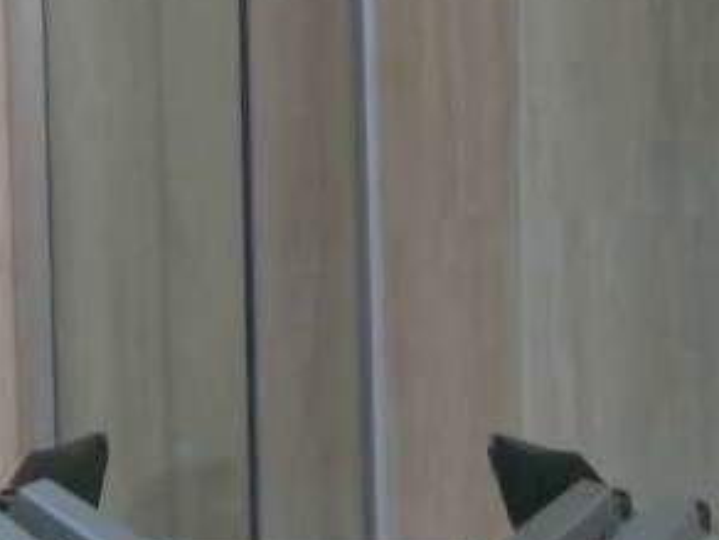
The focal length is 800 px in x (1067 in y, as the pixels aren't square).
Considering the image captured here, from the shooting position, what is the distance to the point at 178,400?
603 mm

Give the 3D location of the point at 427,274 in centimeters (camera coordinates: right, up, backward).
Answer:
(9.4, -0.4, -123.0)

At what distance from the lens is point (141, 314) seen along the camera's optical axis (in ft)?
2.098

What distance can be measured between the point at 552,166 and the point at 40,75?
830 millimetres

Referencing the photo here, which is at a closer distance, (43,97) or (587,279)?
(43,97)

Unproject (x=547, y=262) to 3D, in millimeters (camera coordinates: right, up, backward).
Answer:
(293, 11, -1330)

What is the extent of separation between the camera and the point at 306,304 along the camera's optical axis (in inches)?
20.26

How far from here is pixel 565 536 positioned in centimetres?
15.5

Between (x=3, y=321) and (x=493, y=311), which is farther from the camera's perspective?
(x=493, y=311)

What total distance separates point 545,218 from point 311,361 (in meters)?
0.880

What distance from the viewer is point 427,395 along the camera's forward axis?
124.6 cm

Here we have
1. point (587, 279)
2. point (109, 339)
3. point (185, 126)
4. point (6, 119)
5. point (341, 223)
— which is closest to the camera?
point (341, 223)

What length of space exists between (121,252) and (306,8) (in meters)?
0.259

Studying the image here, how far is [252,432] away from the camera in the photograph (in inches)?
21.18

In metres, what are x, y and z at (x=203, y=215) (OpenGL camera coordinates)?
(-0.115, 0.029, -0.565)

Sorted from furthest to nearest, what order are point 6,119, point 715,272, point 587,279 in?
point 587,279 → point 715,272 → point 6,119

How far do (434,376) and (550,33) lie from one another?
446mm

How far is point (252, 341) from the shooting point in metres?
0.533

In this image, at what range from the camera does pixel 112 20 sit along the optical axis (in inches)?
25.78

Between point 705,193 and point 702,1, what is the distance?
19.5 centimetres

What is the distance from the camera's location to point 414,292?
121.2 centimetres

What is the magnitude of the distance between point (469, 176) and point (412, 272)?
166mm

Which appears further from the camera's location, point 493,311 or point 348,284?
point 493,311
